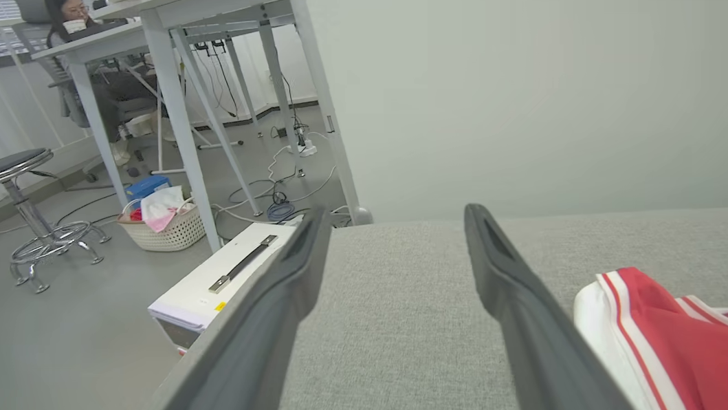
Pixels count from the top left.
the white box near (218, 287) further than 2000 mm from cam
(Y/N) N
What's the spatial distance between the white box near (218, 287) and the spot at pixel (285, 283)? 737 mm
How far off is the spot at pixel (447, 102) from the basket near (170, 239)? 1106 mm
